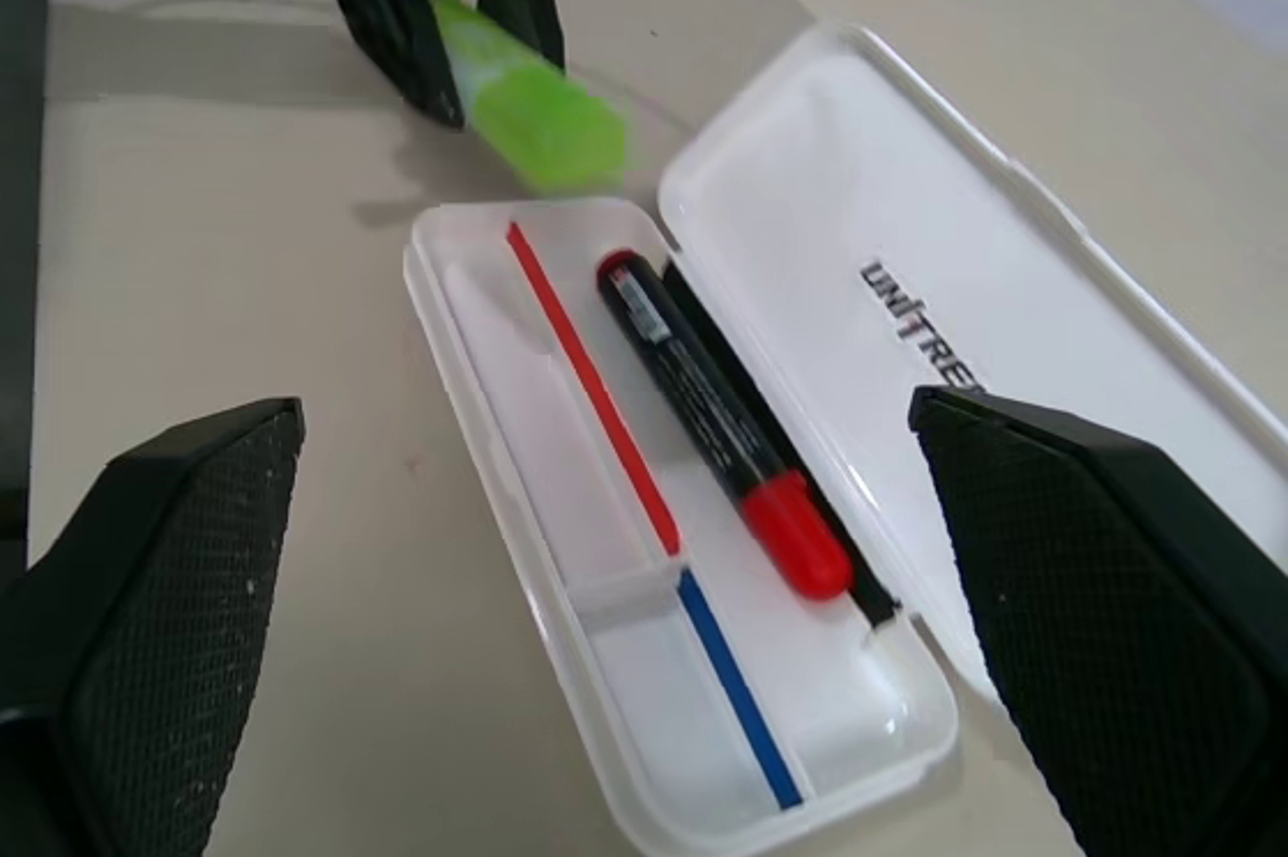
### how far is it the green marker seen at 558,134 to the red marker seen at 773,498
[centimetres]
11.2

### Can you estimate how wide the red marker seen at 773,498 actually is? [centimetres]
1.7

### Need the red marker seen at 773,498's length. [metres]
0.123

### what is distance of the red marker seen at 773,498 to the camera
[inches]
9.6

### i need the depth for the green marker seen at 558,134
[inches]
9.2

